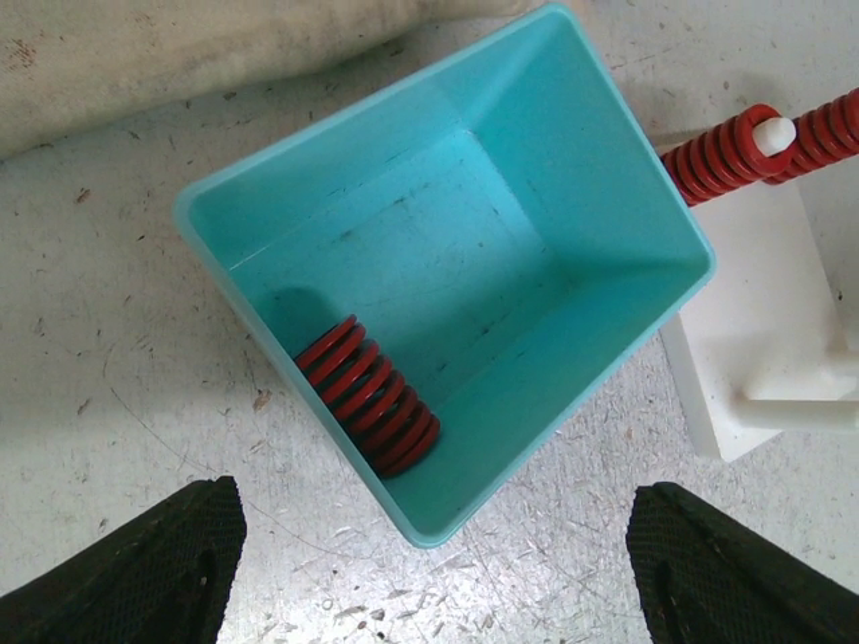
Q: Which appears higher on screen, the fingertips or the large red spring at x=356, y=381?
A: the large red spring at x=356, y=381
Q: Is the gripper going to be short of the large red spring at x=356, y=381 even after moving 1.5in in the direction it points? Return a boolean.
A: true
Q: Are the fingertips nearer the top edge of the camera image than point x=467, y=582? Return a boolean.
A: true
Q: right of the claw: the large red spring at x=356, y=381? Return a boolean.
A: false
